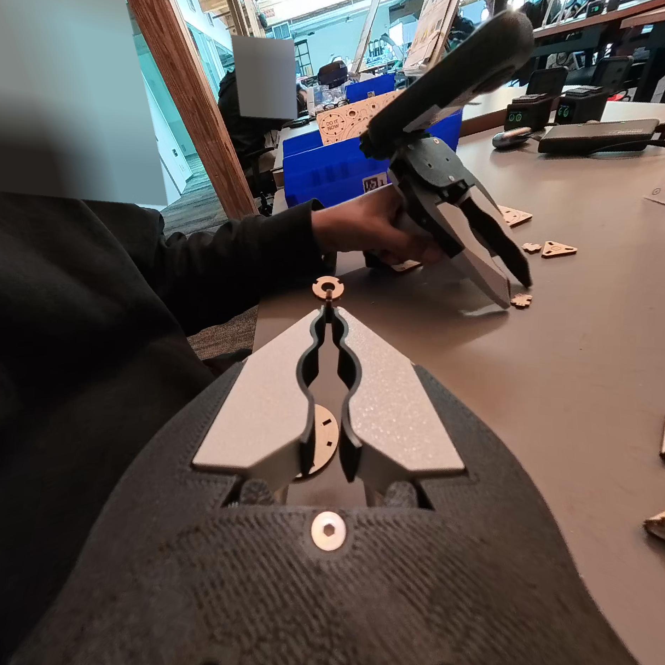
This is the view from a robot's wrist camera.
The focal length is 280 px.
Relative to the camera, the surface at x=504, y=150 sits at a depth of 544 millimeters.
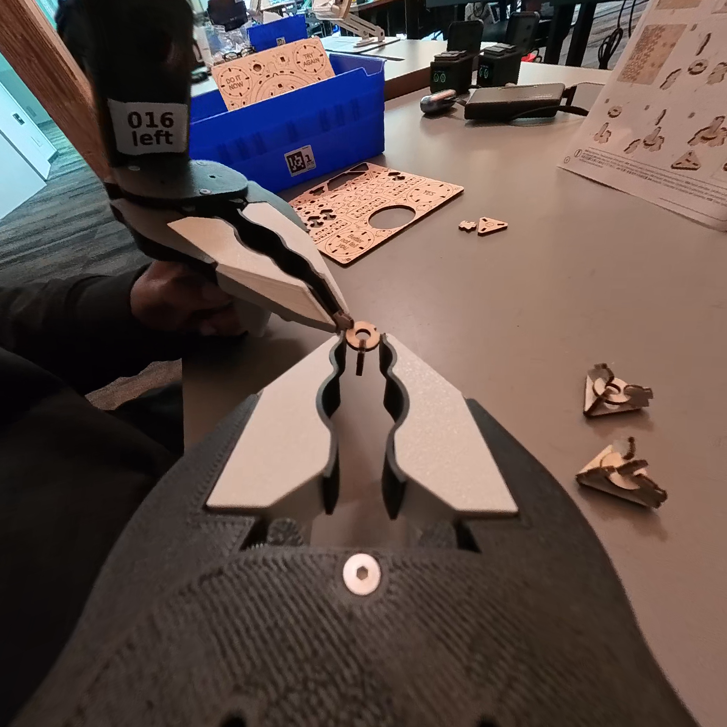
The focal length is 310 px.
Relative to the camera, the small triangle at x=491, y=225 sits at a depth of 300 millimeters.
